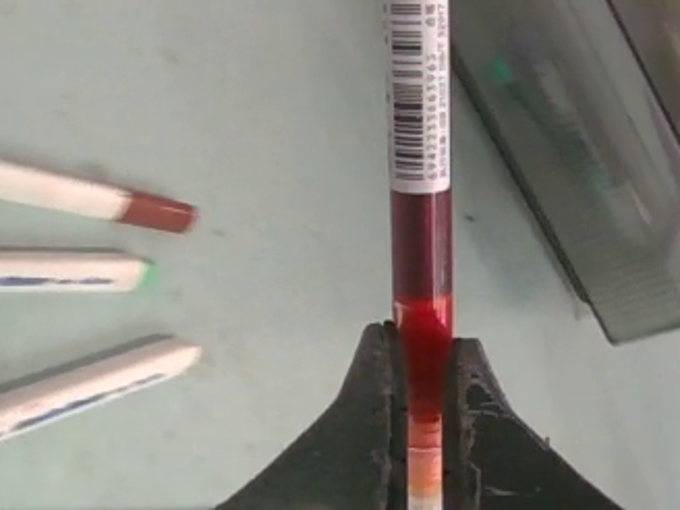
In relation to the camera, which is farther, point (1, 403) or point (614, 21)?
point (614, 21)

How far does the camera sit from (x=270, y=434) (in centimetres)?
34.9

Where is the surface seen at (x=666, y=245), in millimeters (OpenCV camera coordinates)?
(196, -6, 515)

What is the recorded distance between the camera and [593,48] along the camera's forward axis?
488 mm

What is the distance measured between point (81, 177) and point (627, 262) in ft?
0.86

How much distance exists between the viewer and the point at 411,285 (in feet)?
0.44

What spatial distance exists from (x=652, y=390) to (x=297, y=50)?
355mm

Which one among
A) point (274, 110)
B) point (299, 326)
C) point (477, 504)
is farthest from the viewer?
point (274, 110)

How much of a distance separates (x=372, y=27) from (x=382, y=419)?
41.8 cm

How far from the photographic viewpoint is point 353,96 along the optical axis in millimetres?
460

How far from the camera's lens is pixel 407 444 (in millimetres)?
96

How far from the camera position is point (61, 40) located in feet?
1.11

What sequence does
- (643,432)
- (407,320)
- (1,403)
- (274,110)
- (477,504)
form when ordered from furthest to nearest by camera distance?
(643,432)
(274,110)
(1,403)
(407,320)
(477,504)

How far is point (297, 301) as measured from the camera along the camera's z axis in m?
0.38

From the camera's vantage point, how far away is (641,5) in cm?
46.0

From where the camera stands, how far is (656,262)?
426mm

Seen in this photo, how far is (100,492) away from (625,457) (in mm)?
371

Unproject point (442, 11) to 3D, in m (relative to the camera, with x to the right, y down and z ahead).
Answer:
(0.015, -0.034, 0.124)

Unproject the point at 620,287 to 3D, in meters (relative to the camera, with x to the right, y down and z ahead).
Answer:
(0.145, 0.017, 0.444)

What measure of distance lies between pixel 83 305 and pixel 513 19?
0.921ft

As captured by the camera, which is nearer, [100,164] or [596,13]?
[100,164]

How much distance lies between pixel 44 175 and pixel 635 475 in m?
0.42

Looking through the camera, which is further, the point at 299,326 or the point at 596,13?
the point at 596,13
